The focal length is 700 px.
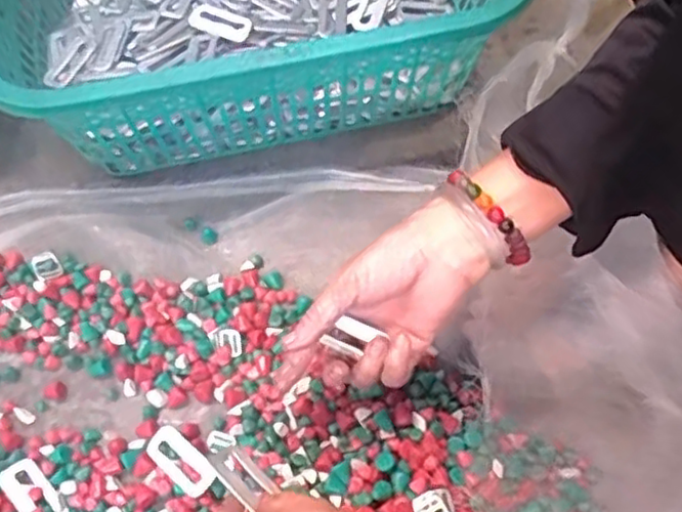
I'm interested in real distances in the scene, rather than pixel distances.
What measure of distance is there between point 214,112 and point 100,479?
31.3 centimetres

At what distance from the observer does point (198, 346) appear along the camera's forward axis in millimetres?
564

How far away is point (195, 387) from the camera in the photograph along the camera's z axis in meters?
0.551

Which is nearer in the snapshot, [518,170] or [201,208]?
[518,170]

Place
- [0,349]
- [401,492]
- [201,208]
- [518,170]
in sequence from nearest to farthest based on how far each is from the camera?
1. [518,170]
2. [401,492]
3. [0,349]
4. [201,208]

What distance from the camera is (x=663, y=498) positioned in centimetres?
45.2

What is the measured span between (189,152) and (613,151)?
0.403 metres

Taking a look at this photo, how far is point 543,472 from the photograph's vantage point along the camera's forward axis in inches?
20.02

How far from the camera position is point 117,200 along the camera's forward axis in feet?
2.071

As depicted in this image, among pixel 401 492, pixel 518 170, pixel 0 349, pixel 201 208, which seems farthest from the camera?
pixel 201 208

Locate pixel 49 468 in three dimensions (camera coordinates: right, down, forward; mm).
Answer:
(-221, 161, 520)

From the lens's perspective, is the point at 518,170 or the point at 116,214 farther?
the point at 116,214

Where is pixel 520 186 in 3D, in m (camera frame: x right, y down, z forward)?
(0.107, -0.041, 0.420)

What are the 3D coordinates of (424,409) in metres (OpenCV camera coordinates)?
(0.063, 0.115, 0.523)

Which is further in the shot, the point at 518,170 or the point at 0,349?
the point at 0,349

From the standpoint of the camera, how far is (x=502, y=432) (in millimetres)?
525

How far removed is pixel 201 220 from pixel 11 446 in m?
0.242

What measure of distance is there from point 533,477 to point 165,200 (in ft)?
1.288

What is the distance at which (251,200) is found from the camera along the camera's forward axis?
0.635 metres

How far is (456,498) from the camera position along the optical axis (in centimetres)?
48.7

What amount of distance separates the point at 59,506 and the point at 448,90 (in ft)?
1.582

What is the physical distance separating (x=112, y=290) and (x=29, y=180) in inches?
5.91

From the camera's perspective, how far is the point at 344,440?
0.520 m
